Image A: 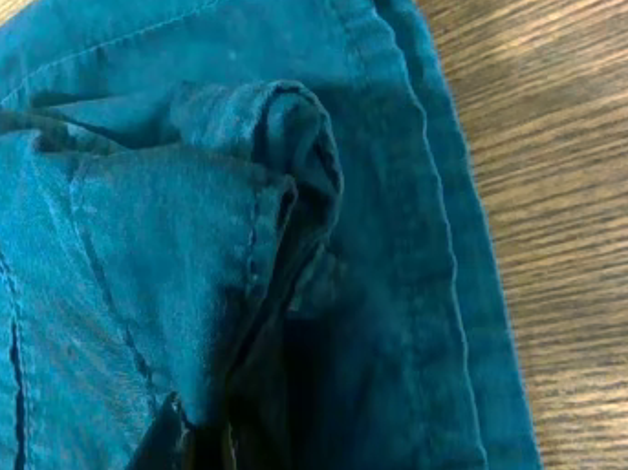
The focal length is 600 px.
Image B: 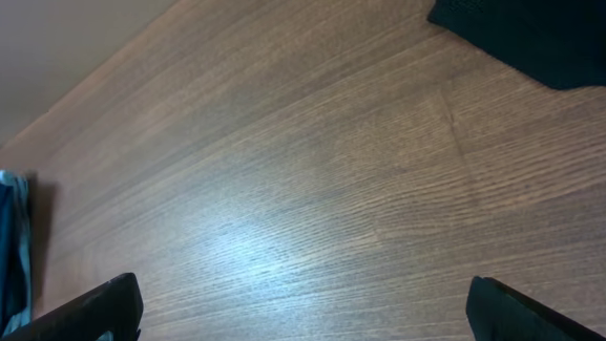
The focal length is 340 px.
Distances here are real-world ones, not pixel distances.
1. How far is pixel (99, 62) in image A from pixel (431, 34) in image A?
0.088m
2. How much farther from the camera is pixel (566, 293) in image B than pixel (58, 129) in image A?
0.046m
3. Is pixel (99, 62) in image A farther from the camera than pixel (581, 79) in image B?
no
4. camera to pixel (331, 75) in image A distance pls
0.128m
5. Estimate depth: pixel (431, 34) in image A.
0.137m
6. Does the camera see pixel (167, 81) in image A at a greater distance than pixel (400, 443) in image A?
yes
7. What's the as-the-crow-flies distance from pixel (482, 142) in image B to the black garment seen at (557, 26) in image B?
0.085m
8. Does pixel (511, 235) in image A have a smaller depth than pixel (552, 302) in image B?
yes
